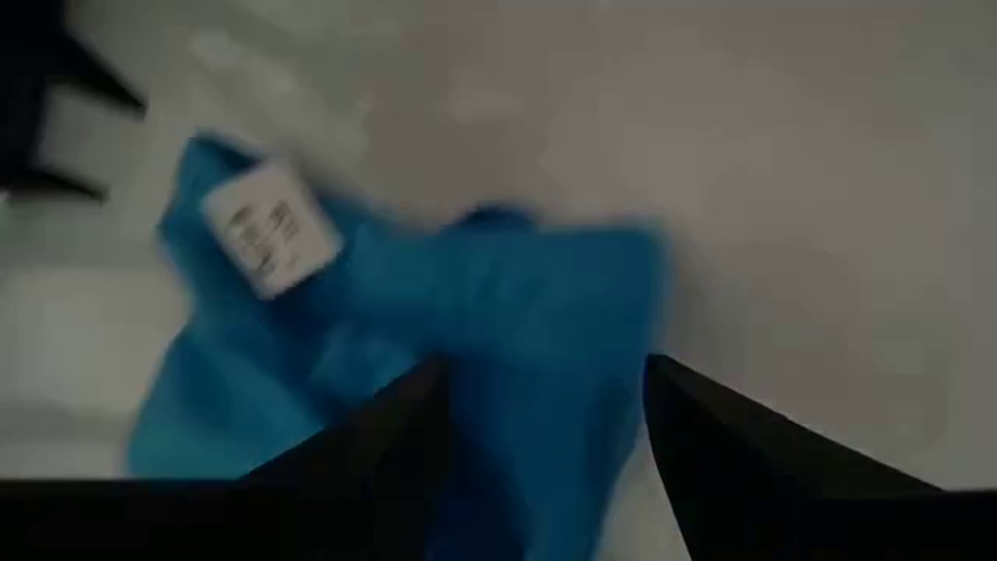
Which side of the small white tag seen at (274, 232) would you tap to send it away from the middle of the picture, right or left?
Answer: right
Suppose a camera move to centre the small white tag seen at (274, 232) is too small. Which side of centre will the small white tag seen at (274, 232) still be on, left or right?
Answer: left
